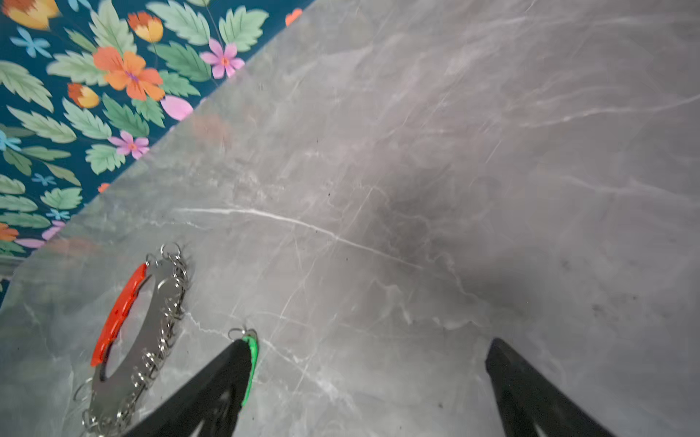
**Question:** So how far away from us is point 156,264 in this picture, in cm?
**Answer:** It's 30.3cm away.

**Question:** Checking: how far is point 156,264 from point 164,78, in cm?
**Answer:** They're about 28.8cm apart.

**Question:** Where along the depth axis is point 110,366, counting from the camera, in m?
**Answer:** Maybe 0.280m.

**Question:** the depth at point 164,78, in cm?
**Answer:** Estimated at 39.7cm.

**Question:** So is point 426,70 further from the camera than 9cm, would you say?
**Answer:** yes

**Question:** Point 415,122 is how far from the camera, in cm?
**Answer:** It's 20.5cm away.

